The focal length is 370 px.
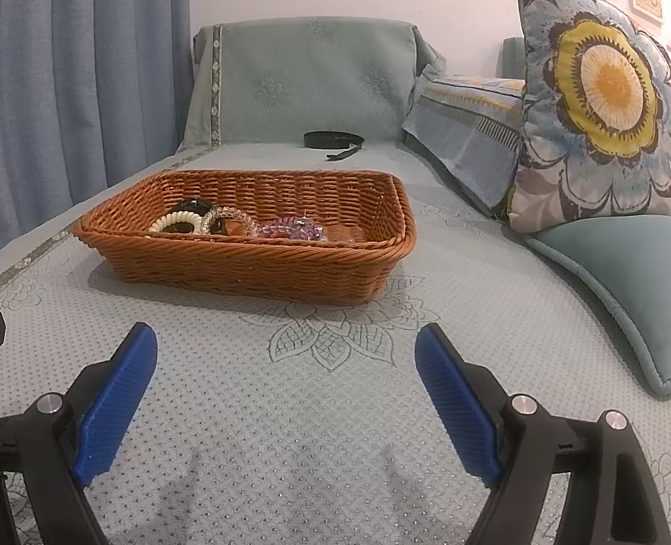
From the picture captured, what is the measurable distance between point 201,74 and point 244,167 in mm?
595

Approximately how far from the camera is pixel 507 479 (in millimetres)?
56

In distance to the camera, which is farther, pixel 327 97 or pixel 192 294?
pixel 327 97

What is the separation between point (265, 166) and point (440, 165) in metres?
0.397

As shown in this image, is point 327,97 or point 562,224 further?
point 327,97

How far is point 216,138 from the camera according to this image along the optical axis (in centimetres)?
111.1

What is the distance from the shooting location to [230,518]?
0.433 ft

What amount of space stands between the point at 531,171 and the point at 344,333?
1.023 ft

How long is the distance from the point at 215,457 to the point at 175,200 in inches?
13.07

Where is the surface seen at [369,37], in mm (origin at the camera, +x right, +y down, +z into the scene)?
(137, -773, 1038)

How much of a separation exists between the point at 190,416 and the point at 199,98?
118.1cm

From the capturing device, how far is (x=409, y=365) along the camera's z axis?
9.00 inches

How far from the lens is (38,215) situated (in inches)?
22.38

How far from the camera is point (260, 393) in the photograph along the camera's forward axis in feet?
0.663

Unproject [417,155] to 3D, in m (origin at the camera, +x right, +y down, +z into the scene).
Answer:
(0.230, -0.314, 0.955)

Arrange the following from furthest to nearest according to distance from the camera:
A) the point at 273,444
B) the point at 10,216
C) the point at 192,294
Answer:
the point at 10,216, the point at 192,294, the point at 273,444

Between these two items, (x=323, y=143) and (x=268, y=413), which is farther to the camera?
(x=323, y=143)

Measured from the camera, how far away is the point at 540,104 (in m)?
0.356

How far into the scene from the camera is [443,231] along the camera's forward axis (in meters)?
0.438

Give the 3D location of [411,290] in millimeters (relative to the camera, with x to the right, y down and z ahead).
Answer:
(66, 16, 311)

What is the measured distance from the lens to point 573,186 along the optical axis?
0.358m

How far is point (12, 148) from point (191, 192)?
0.470 meters

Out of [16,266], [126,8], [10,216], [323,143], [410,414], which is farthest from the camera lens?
[323,143]
